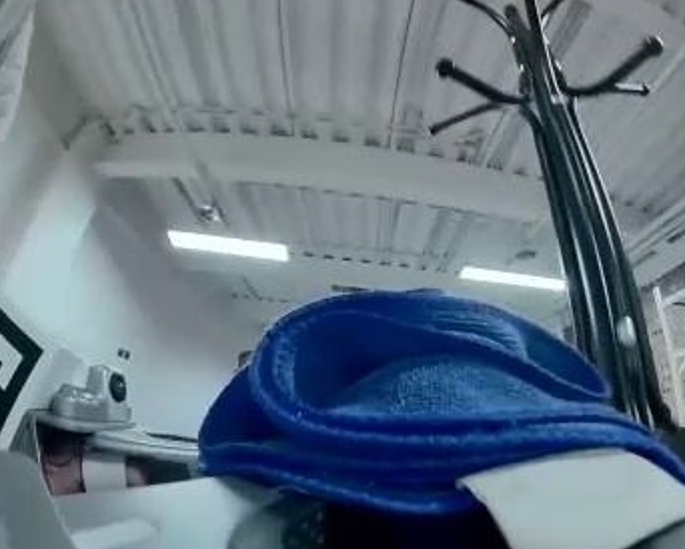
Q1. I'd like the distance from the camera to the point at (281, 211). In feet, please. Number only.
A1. 10.2

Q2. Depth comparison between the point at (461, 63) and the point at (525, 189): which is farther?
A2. point at (525, 189)

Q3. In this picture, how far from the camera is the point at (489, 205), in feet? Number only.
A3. 6.5

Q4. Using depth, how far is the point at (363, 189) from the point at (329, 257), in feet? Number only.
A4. 5.7

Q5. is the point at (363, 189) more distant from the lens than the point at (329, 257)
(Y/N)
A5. N

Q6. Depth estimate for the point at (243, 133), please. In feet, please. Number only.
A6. 7.6

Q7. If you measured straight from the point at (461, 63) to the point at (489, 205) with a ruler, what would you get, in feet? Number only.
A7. 3.2

